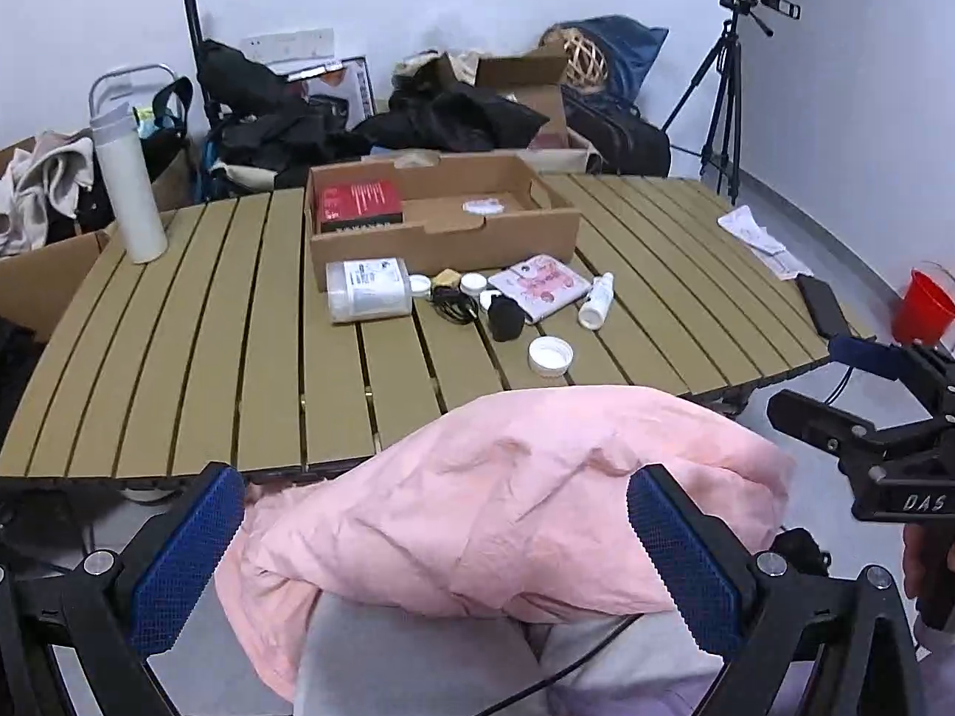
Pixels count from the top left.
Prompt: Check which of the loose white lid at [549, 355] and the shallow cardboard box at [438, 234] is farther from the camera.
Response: I think the shallow cardboard box.

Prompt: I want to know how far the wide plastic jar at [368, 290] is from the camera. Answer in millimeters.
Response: It's about 427 millimeters away.

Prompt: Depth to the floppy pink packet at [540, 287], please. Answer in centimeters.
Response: Roughly 47.6 centimeters.

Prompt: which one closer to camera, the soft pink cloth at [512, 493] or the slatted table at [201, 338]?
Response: That would be the soft pink cloth.

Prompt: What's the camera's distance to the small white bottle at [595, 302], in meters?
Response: Roughly 0.443 meters.

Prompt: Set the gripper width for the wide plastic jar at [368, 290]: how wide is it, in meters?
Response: Something like 0.081 meters.

